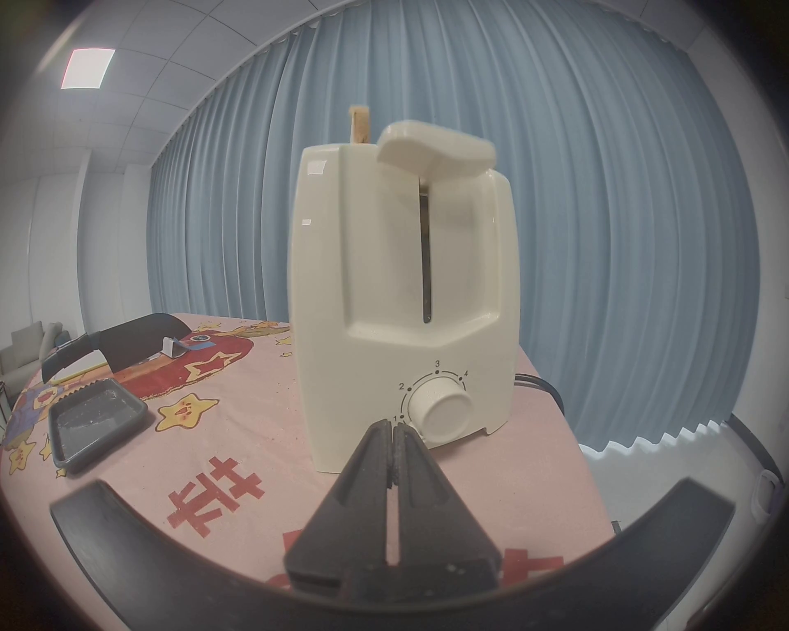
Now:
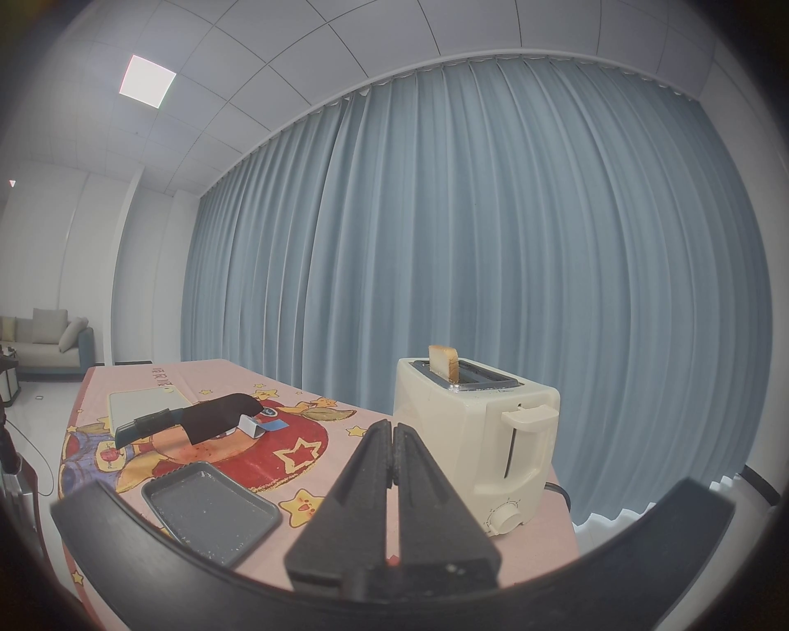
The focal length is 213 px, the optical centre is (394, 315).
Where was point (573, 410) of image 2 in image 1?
[550, 331]
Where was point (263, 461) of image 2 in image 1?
[169, 374]
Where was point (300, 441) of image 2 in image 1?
[218, 354]
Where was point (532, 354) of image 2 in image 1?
hidden
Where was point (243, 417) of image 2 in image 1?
[166, 339]
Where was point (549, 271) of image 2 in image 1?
[516, 181]
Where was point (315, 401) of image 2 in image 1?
[256, 324]
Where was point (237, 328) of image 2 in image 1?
[201, 290]
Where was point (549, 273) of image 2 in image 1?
[516, 184]
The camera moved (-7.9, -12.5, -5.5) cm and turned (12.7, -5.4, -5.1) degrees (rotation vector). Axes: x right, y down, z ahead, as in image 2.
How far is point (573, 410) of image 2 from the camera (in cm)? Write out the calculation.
Same point in image 1: (550, 331)
Lens distortion: too large to triangulate
Depth ≈ 68.0 cm
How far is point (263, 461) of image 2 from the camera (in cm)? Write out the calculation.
Same point in image 1: (169, 374)
Lens distortion: too large to triangulate
Depth ≈ 24.8 cm
